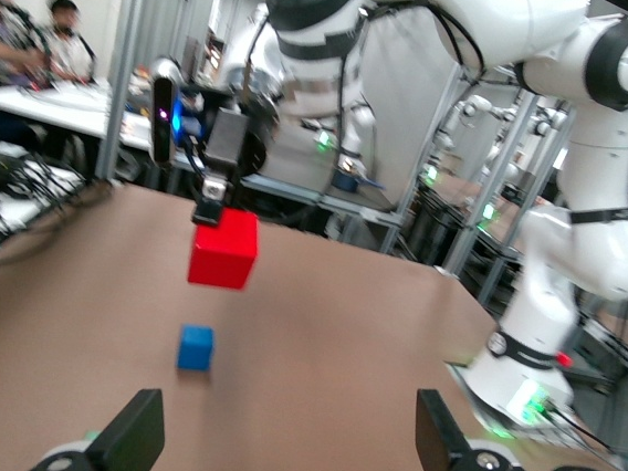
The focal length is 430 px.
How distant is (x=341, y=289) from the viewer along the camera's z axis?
1150mm

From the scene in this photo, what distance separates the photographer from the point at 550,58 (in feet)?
2.072

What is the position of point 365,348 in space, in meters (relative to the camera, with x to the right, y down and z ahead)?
(0.109, 0.241, 0.909)

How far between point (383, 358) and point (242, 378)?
1.066 ft

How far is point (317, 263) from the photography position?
1267 millimetres

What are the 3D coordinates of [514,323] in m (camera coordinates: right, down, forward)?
(0.393, 0.172, 0.830)

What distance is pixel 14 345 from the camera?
614 millimetres

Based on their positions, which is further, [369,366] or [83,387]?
[369,366]

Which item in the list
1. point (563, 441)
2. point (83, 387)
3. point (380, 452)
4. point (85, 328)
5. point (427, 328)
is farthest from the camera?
point (427, 328)

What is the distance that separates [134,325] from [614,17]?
2.918 feet

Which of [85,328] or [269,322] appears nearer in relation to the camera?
[85,328]

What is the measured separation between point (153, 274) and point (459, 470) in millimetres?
897

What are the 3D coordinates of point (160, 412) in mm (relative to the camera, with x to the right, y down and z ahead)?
(-53, 62, 149)

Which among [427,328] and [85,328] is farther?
[427,328]

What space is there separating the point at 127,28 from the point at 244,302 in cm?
90.3

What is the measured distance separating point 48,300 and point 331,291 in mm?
630

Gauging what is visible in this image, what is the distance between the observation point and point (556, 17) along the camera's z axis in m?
0.547

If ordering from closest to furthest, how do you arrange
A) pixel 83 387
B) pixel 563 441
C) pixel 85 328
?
pixel 83 387 → pixel 85 328 → pixel 563 441

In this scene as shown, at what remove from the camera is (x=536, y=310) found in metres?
0.799

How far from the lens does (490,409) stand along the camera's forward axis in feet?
2.749

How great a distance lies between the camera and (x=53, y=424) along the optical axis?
520 mm

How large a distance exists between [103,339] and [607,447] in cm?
97.5

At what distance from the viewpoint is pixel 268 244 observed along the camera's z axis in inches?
50.54
